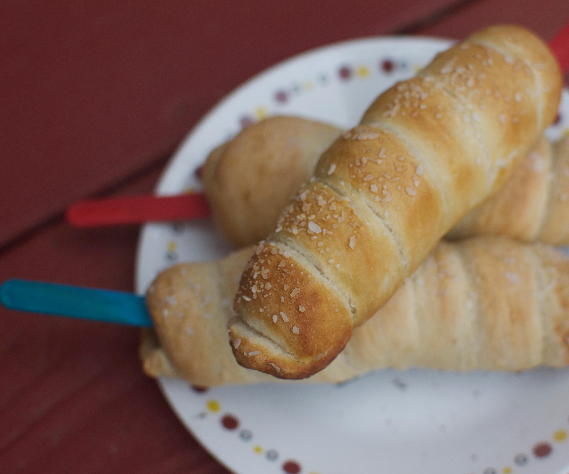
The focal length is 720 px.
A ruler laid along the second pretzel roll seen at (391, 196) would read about 12.2 centimeters.
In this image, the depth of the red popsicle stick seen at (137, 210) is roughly 25.8 centimeters.
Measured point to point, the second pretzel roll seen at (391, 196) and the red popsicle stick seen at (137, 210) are 10.3 centimeters apart.
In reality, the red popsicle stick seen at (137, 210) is 0.9 centimeters wide.
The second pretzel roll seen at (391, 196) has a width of 3.9 centimeters.
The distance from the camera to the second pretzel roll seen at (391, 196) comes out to 19.5 centimeters.
